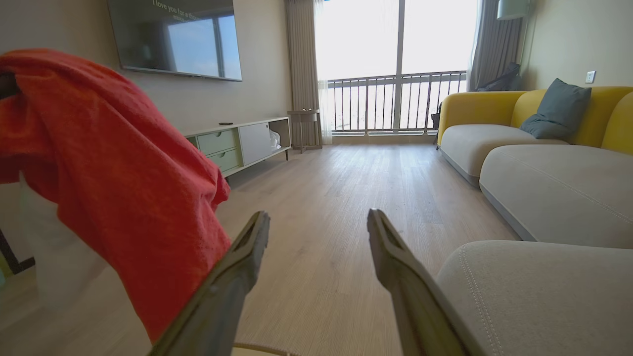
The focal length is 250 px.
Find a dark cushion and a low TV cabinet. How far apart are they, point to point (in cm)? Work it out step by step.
Dark cushion: pixel (556, 111), depth ≈ 140.5 cm
Low TV cabinet: pixel (237, 144), depth ≈ 187.2 cm
Difference across the image ≈ 203.5 cm
Depth difference = 187.2 − 140.5 = 46.7 cm
Straight-line distance = √(difference across the image² + depth difference²) = √(203.5² + 46.7²) = 208.8 cm
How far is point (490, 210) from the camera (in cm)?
131.6
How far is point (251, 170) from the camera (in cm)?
245.7
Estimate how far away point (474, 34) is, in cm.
288.0
